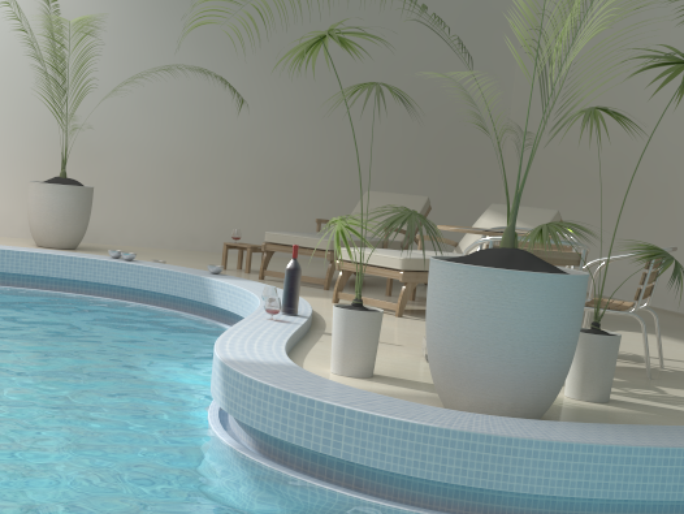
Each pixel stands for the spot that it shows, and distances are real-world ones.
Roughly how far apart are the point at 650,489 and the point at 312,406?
1.29 m

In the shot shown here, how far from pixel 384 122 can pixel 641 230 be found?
11.3ft

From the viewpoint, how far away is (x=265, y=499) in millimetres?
4222

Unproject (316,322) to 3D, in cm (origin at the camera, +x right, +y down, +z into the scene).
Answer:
(-17, 43, 757)

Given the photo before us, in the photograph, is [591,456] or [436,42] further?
[436,42]

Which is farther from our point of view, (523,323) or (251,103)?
(251,103)

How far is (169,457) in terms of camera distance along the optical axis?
4.67 metres

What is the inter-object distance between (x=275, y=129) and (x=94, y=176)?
6.97 ft

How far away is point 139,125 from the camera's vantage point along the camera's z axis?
12.6m

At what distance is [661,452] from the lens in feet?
14.1

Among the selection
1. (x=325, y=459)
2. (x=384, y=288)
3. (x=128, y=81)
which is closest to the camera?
(x=325, y=459)

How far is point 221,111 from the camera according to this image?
1289 centimetres

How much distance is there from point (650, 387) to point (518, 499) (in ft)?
7.18

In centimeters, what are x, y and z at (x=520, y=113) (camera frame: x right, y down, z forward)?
(209, -168, 1388)

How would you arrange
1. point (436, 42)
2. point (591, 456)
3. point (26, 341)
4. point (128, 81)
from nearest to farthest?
1. point (591, 456)
2. point (26, 341)
3. point (128, 81)
4. point (436, 42)

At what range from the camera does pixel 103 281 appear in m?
9.75

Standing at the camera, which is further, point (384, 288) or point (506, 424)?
point (384, 288)

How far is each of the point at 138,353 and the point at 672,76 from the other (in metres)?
3.51

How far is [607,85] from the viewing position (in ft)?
40.1

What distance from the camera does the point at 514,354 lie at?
4.65 m

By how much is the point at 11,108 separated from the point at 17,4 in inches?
42.9

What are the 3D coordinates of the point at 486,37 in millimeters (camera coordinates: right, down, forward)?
(1701, -2595, 13916)

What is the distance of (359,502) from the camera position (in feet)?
14.1
